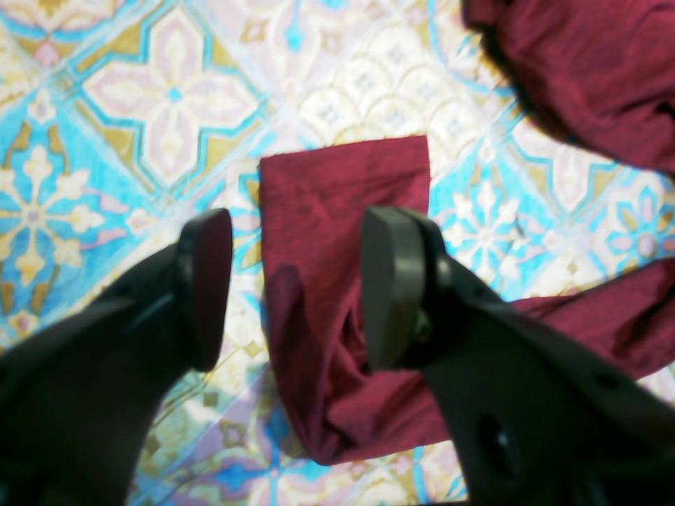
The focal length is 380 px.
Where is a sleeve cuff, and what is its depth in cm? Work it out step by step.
Location: (346, 167)
Endpoints: (261, 179), (427, 152)
Size in pixels = √((427 − 261)² + (179 − 152)²) = 168 px
Real size ≈ 9.8 cm
Depth = focal length × real size ÷ size in pixels = 380 × 9.8 ÷ 168 = 22.2 cm
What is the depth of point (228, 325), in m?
0.200
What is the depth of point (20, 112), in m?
0.185
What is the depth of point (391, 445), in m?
0.205
